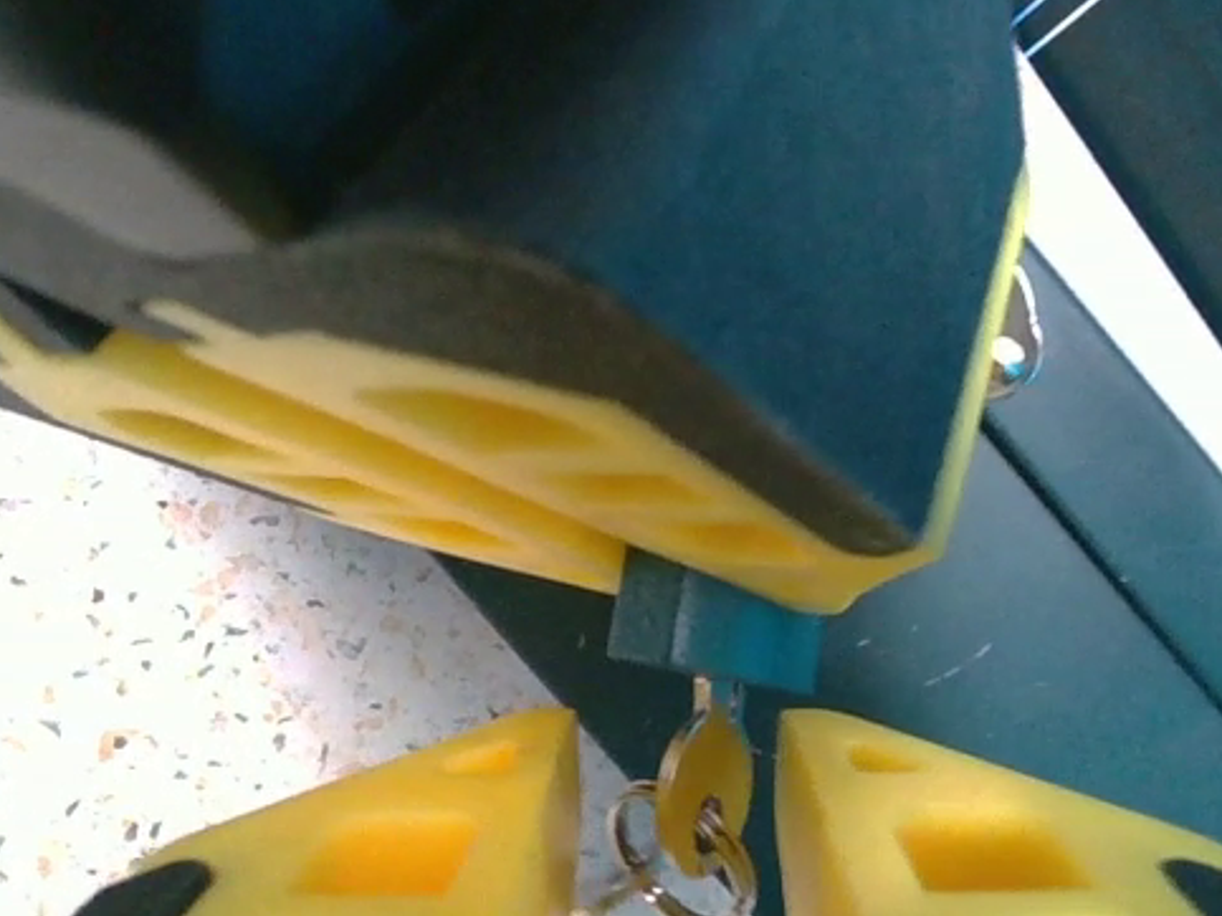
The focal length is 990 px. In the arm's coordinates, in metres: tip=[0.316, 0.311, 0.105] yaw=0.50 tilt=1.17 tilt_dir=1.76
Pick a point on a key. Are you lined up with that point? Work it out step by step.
Key: at (707, 780)
Spot straight below the gripper: (678, 757)
Error right in the image ≈ 0.000 m
Error up in the image ≈ -0.004 m
Image right, in the arm's axes = (cos(yaw), sin(yaw)) = (cos(0.50), sin(0.50)) = (0.878, 0.479)
Image up, in the arm's axes = (-sin(yaw), cos(yaw)) = (-0.479, 0.878)
Move = error right × image right + error up × image up = 0.000 × (0.878, 0.479) + (-0.004) × (-0.479, 0.878) = (0.002, -0.004) m
Target = tip + move = (0.316, 0.311) + (0.002, -0.004) = (0.318, 0.307) m
Distance to move = √(0.002² + (-0.004)²) = 0.004 m
Lined up (within 0.02 m)? 0.004 < 0.02, so yes
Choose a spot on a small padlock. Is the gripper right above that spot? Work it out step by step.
Small padlock: at (709, 636)
Spot straight below the gripper: (678, 757)
Error right in the image ≈ -0.009 m (measured in the arm's xy plane; from this camera angle, the point appears right of the landing spot)
Error up in the image ≈ 0.004 m
Image right, in the arm's axes = (cos(yaw), sin(yaw)) = (cos(0.50), sin(0.50)) = (0.878, 0.479)
Image up, in the arm's axes = (-sin(yaw), cos(yaw)) = (-0.479, 0.878)
Move = error right × image right + error up × image up = -0.009 × (0.878, 0.479) + 0.004 × (-0.479, 0.878) = (-0.010, -0.001) m
Target = tip + move = (0.316, 0.311) + (-0.010, -0.001) = (0.306, 0.310) m
Distance to move = √((-0.010)² + (-0.001)²) = 0.010 m
Lined up (within 0.02 m)? 0.010 < 0.02, so yes
